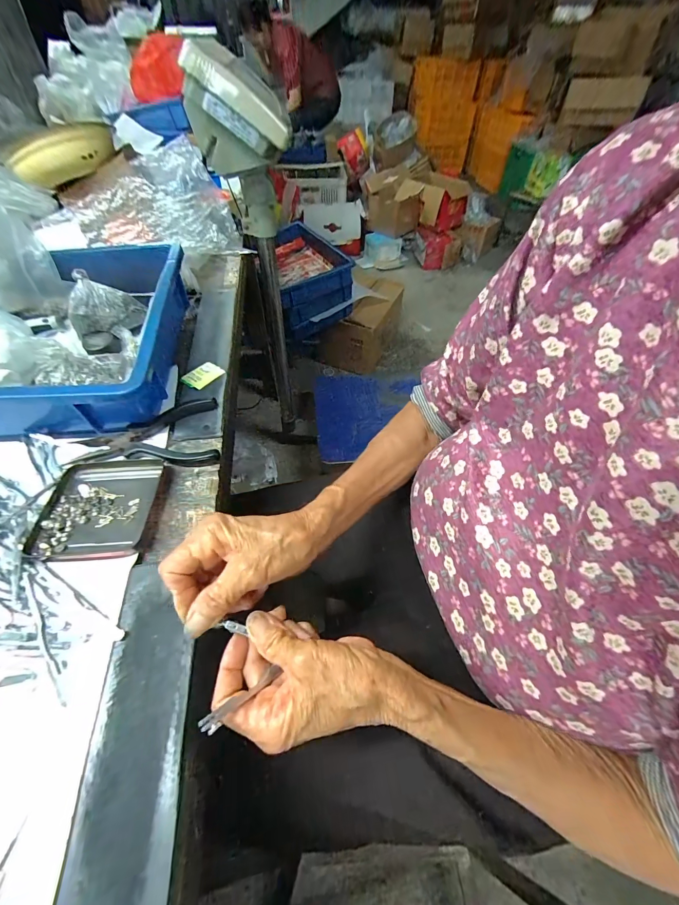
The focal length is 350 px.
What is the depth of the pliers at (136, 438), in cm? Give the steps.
Opposite edges: (74, 462), (216, 401)
Actual size across the line of sight ≈ 16.3 cm
Size in pixels = sqrt((216 - 74)^2 + (462 - 401)^2) = 155 px
Depth = focal length * actual size / size in pixels = 350 * 16.3 / 155 = 36.8 cm
